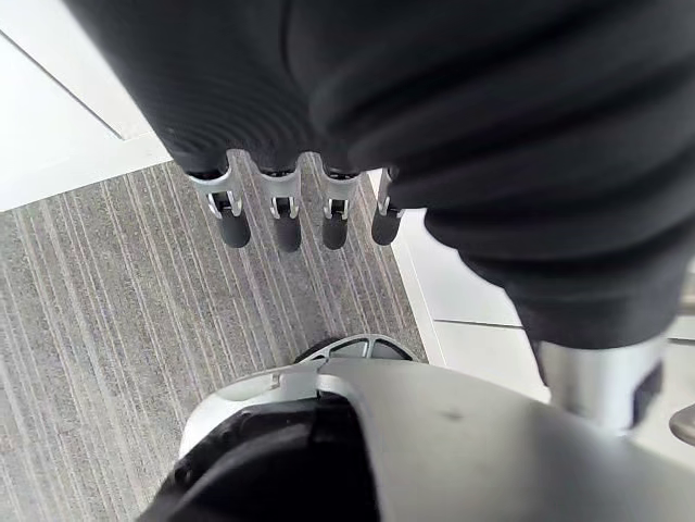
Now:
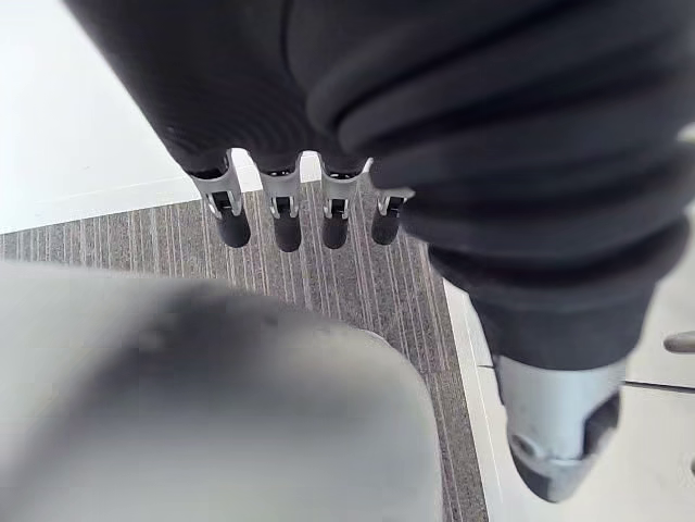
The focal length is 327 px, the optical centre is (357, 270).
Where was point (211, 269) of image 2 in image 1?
[131, 263]
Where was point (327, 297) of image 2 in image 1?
[272, 274]
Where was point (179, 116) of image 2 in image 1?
on the gripper
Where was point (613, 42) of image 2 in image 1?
on the gripper
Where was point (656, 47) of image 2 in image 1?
on the gripper
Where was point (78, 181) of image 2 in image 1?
out of view
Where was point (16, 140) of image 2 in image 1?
out of view
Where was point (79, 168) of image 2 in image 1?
out of view
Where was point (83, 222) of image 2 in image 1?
out of view
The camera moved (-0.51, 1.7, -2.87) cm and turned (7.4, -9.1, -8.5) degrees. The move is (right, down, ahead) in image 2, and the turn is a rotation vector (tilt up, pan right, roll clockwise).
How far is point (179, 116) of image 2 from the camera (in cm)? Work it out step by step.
In image 1: it moves with the camera, so can't triangulate
Depth: about 8.1 cm
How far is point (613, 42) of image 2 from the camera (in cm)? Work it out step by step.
In image 1: it moves with the camera, so can't triangulate
Depth: about 4.5 cm
